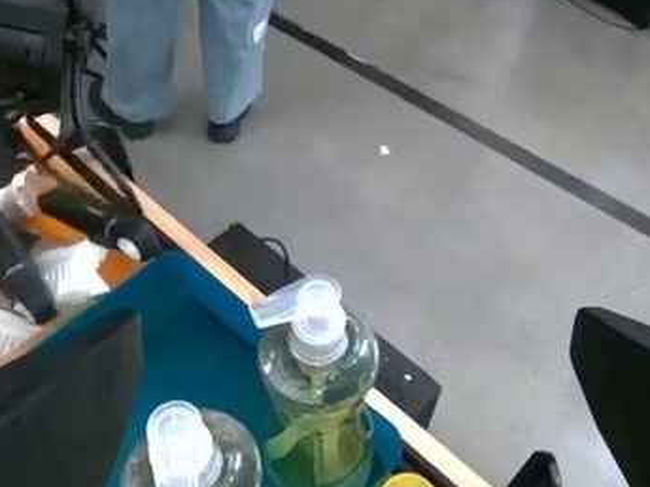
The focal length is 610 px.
Q: the camera and the surface at (393, 318) more than 9.5 ft apart?
A. Yes
B. No
A: B.
Q: Depth reading at the surface at (526, 25)?
A. 8 ft
B. 12 ft
A: A.
Q: The surface at (199, 140) and the surface at (526, 25): distance?
A. 5 ft
B. 1 ft
C. 2 ft
A: A.
Q: What's the distance to the surface at (274, 117) from the camera position?
A. 12 ft
B. 7 ft
C. 4 ft
D. 2 ft
A: B.
Q: From this vantage point, how far off is the surface at (199, 140)?
A. 6 ft
B. 12 ft
C. 4 ft
D. 2 ft
A: A.
